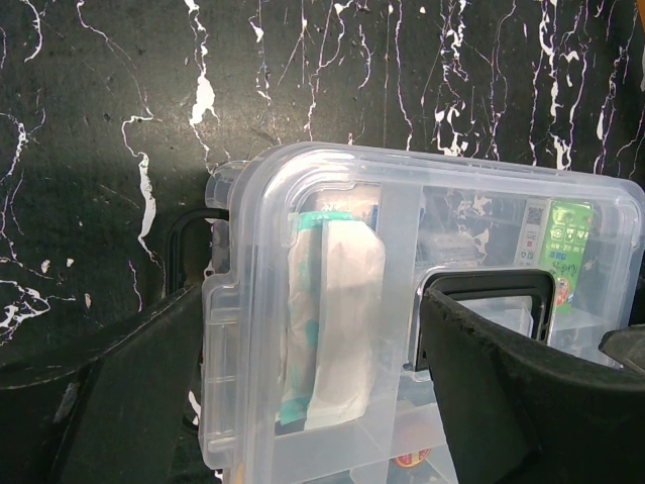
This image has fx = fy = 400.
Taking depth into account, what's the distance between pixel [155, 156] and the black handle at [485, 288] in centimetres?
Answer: Around 18.7 centimeters.
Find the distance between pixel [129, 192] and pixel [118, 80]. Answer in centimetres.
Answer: Around 6.0 centimeters.
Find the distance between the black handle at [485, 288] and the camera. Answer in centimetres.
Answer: Around 16.8 centimeters.
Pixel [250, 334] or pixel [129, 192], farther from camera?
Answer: Pixel [129, 192].
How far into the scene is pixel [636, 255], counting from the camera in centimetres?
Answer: Around 21.2 centimeters.
